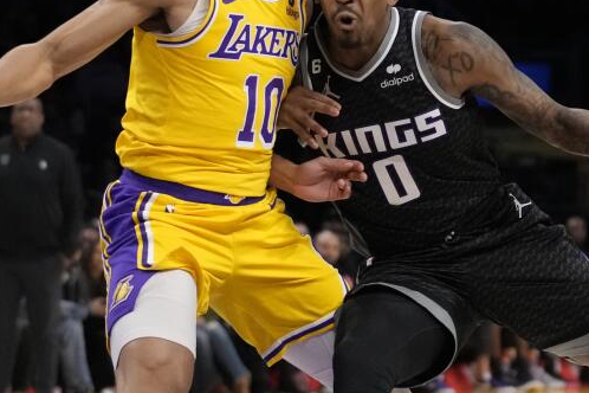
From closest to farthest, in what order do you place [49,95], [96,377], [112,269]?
[112,269], [96,377], [49,95]

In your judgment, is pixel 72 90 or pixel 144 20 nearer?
pixel 144 20

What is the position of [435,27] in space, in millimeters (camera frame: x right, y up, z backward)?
(350, 418, -5165)

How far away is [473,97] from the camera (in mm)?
5319

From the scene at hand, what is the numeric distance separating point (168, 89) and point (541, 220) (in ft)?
3.34

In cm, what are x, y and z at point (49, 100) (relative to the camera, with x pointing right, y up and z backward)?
(-257, 101, -2181)

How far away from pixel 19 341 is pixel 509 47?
43.0 feet

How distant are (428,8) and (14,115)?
1390cm

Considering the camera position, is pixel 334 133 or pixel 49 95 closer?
pixel 334 133

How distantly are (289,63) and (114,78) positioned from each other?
17.6m

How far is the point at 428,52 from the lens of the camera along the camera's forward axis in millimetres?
5169

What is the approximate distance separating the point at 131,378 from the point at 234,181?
0.63m

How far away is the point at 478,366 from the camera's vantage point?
680 inches

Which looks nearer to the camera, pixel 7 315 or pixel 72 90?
pixel 7 315

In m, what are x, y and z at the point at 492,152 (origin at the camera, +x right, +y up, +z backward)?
(0.52, 0.12, -5.46)

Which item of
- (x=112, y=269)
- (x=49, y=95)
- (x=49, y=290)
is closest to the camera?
(x=112, y=269)

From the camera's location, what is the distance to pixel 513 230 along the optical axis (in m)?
5.21

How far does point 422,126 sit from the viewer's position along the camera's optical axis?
5.15 meters

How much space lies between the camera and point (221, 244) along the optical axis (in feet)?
16.7

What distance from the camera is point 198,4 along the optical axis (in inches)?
198

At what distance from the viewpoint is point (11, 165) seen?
12695 mm

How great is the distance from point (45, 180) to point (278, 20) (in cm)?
764

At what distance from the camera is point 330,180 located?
5141 mm
